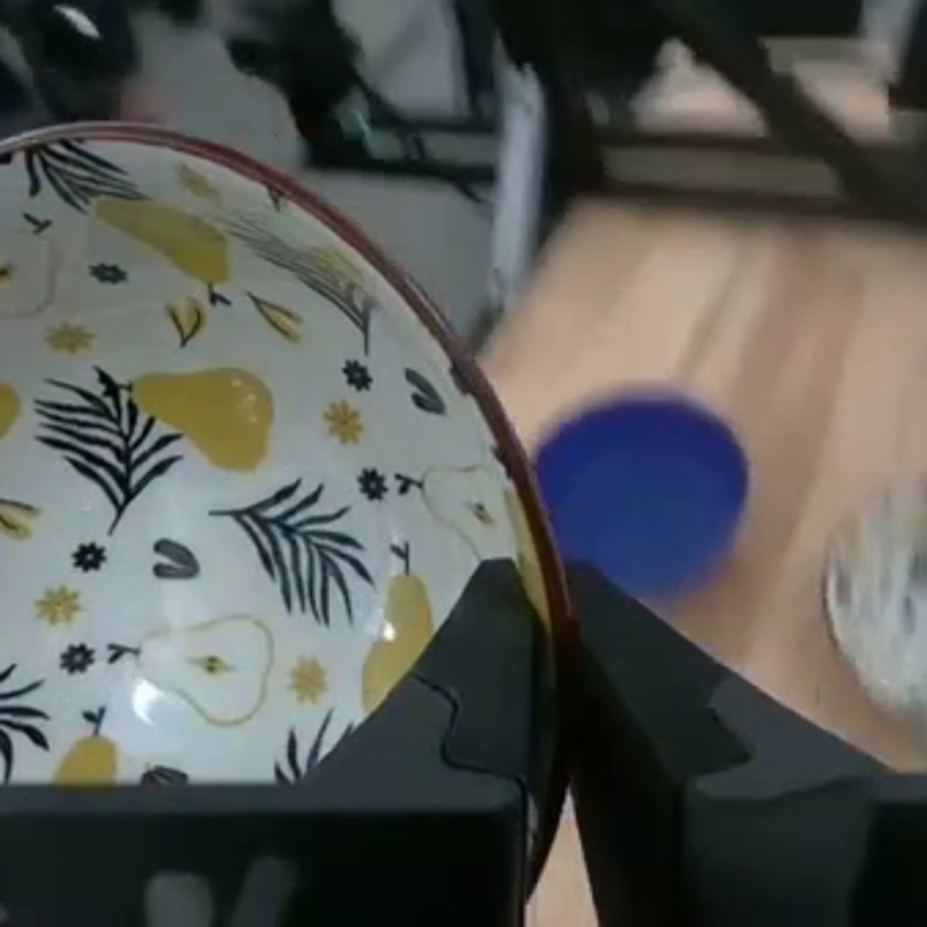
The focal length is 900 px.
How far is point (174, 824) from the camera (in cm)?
3.6
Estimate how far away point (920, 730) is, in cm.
37.7
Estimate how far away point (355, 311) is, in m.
0.125
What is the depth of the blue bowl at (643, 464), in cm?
47.9
